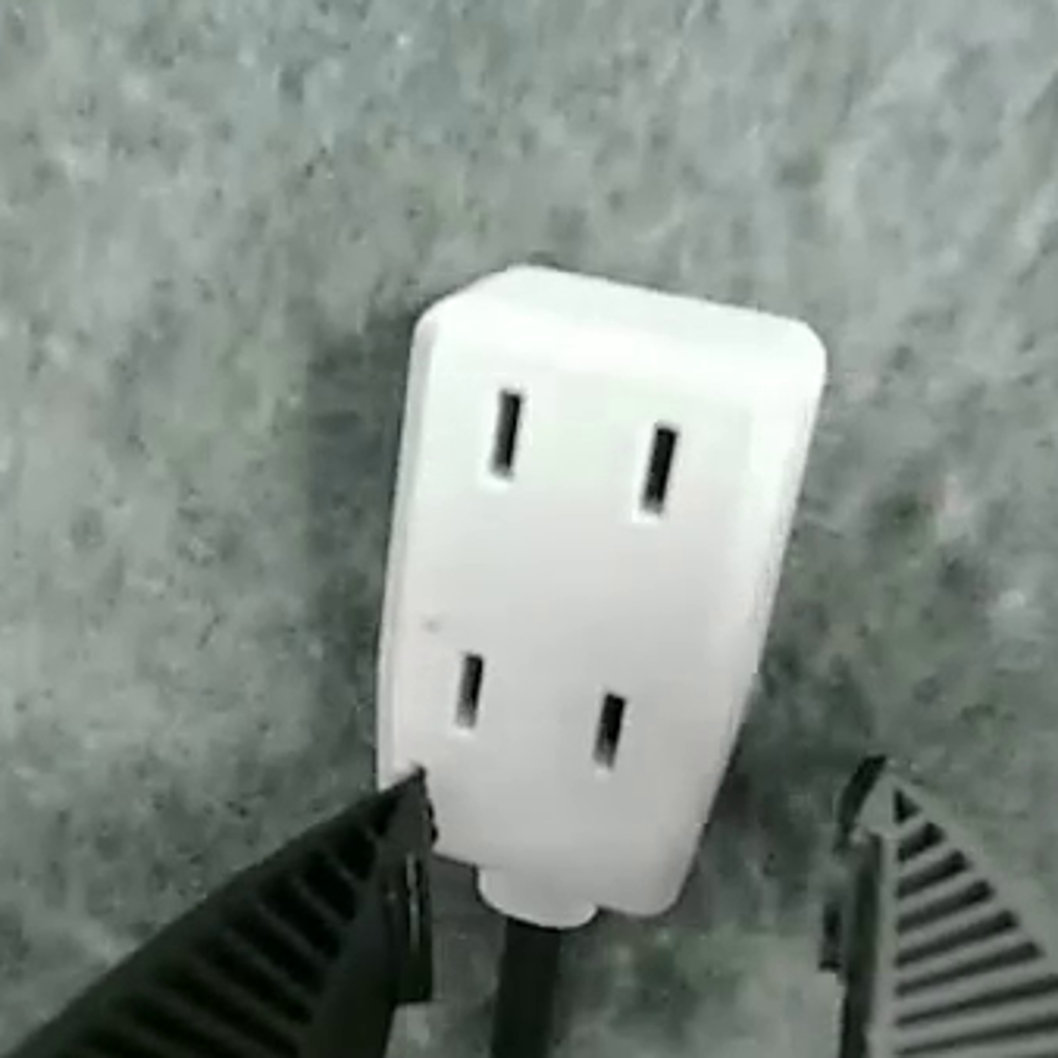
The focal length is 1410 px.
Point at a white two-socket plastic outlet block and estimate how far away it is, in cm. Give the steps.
Location: (586, 608)
Edge pixels: (385, 564), (765, 642)
Apparent size = sqrt((765 - 385)^2 + (642 - 564)^2) = 388 px
Physical size ≈ 3.2 cm
Depth = focal length * physical size / apparent size = 1410 * 3.2 / 388 = 11.6 cm
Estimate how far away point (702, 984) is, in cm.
13.6
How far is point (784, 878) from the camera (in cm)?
13.2
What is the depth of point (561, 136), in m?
0.119
